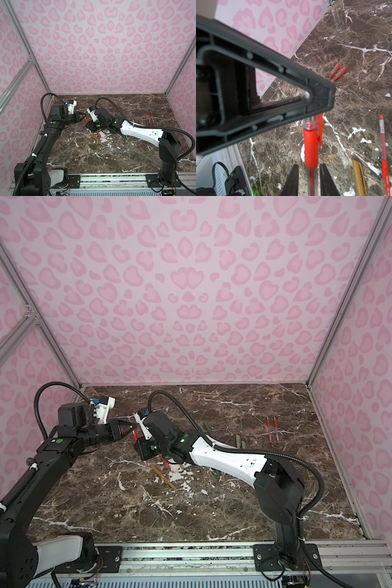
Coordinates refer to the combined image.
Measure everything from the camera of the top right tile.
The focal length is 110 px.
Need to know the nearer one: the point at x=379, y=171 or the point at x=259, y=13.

the point at x=379, y=171

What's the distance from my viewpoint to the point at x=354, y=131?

approx. 9.4 inches

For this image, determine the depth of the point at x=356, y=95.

approx. 10.5 inches

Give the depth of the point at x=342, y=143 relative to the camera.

approx. 9.6 inches

